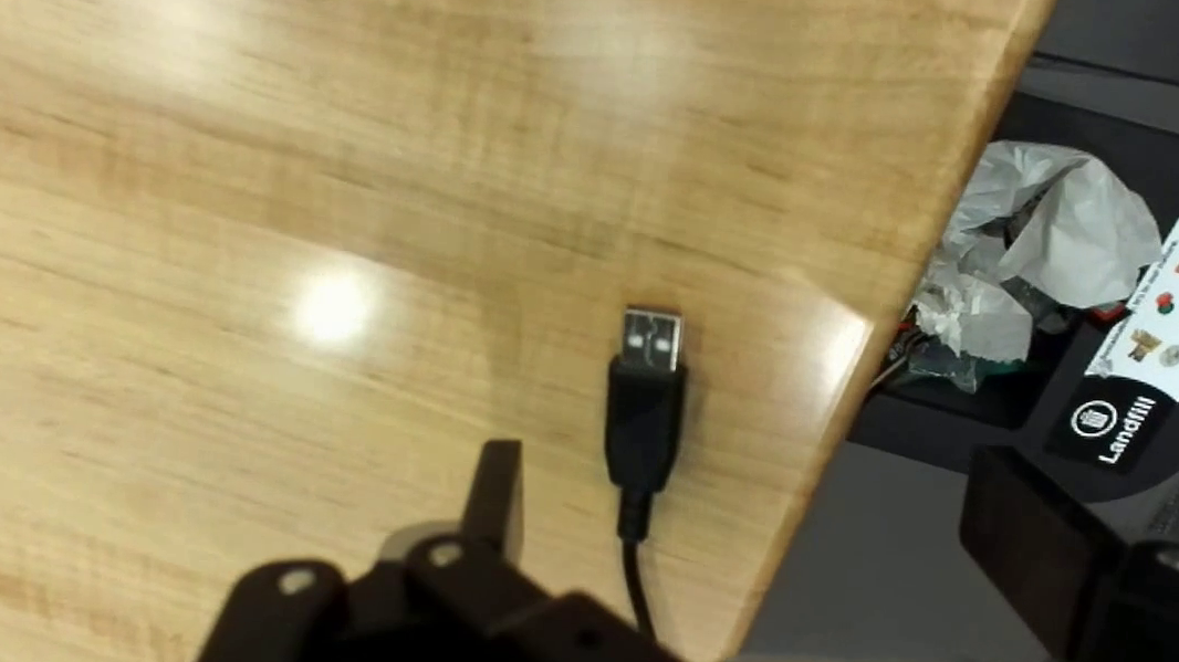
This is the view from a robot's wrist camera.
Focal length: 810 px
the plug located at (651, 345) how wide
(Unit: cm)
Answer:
1.6 cm
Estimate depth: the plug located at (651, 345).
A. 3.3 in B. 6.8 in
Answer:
B. 6.8 in
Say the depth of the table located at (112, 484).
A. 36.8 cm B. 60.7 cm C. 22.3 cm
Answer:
C. 22.3 cm
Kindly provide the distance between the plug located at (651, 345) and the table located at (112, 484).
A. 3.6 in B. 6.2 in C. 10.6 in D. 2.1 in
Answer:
B. 6.2 in
